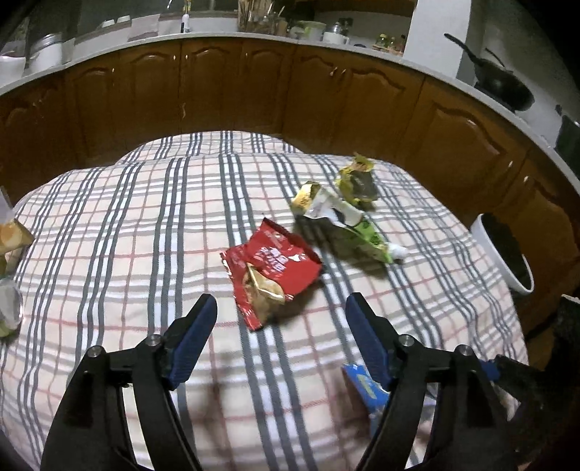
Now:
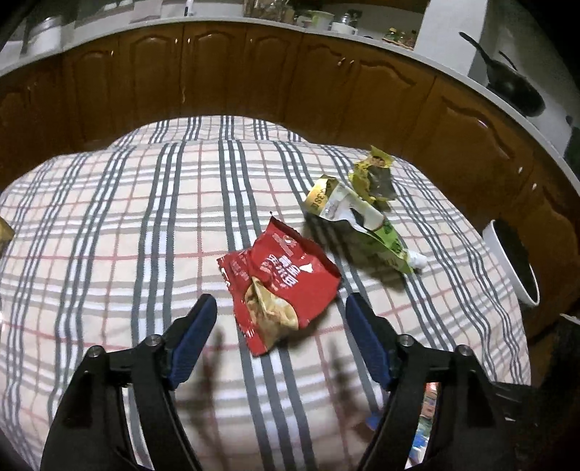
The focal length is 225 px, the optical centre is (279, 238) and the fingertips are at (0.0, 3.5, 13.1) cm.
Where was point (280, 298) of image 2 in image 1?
[270, 279]
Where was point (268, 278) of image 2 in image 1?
[260, 265]
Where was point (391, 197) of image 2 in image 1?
[375, 198]
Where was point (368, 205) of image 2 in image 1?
[348, 204]
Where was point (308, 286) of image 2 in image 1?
[294, 271]
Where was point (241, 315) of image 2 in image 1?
[239, 296]
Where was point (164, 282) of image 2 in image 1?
[176, 273]
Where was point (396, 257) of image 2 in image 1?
[374, 248]
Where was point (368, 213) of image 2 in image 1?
[348, 211]
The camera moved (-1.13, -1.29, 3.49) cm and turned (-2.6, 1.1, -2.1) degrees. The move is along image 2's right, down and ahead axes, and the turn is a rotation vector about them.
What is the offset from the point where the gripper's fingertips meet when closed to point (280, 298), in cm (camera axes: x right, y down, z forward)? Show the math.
Same point in image 1: (270, 279)
Lens distortion: small
Without the rotation = (270, 279) rotated by (2.6, -1.1, 2.1) degrees = (264, 268)
Shift in y = 268 − 298 = -30 px
Pixels from centre = 268 − 238 = 30 px
Depth = (focal length × move down − pixels from centre × move ahead) ÷ shift = (225 × (-1.29) − 30 × 3.49) ÷ (-30) = (-290.25 − 104.7) ÷ (-30) = -394.95 ÷ (-30) = 13.2 cm
Right of the camera = (x − centre x) × depth ÷ focal length = (280 − 279) × 13.2 ÷ 225 = 0.1 cm
Down from the camera = (y − centre y) × depth ÷ focal length = (298 − 238) × 13.2 ÷ 225 = 3.5 cm
Offset = (right, down, depth) − fingertips = (0.1, 3.5, 13.2) − (0.0, 3.5, 13.1) = (0.1, 0.0, 0.1) cm
Is that point where the fingertips would close? yes
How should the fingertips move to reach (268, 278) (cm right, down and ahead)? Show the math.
Same point in image 1: (260, 265)
Lens distortion: small
Without the rotation = (260, 265) rotated by (2.6, -1.1, 2.1) degrees = (255, 254)
Shift in y = 254 − 278 = -24 px
Pixels from centre = 254 − 238 = 16 px
Depth = (focal length × move down − pixels from centre × move ahead) ÷ shift = (225 × (-1.29) − 16 × 3.49) ÷ (-24) = (-290.25 − 55.84) ÷ (-24) = -346.09 ÷ (-24) = 14.4 cm
Right of the camera = (x − centre x) × depth ÷ focal length = (268 − 279) × 14.4 ÷ 225 = -0.7 cm
Down from the camera = (y − centre y) × depth ÷ focal length = (278 − 238) × 14.4 ÷ 225 = 2.6 cm
Offset = (right, down, depth) − fingertips = (-0.7, 2.6, 14.4) − (0.0, 3.5, 13.1) = (-0.7, -0.9, 1.3) cm
Is that point where the fingertips would close? no
